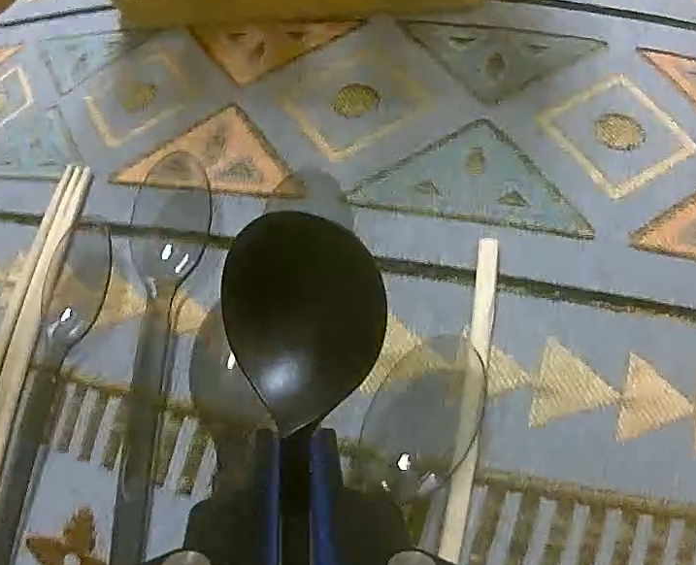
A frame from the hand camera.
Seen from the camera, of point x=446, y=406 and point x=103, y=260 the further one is point x=103, y=260.
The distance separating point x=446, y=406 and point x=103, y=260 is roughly 5.7 inches.
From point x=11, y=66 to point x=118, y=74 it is 3.6 inches.
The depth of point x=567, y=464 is 6.6 inches.
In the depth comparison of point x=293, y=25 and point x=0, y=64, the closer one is point x=293, y=25.
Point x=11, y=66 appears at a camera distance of 11.6 inches.
